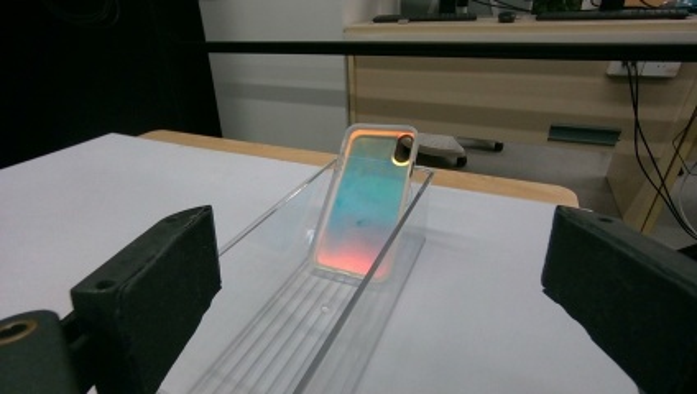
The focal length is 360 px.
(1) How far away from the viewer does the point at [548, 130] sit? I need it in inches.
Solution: 51.1
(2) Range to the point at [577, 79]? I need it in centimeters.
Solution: 118.1
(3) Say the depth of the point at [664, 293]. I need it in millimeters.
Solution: 62
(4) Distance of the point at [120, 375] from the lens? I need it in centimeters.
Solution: 6.0
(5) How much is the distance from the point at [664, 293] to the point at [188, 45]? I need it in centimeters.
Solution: 163.5
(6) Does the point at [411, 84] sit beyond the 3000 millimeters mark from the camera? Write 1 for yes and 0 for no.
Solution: 0
